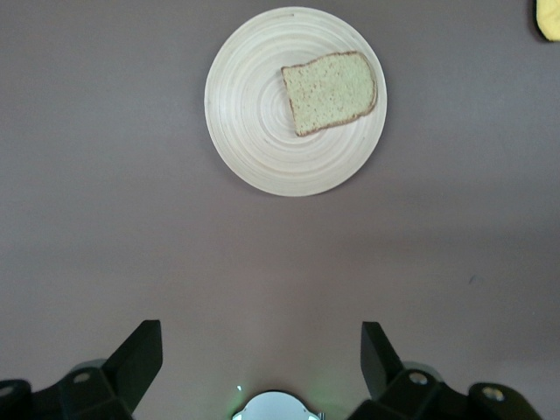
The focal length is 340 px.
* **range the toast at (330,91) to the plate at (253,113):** 138 mm
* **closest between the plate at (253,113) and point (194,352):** The plate at (253,113)
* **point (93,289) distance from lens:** 690 mm
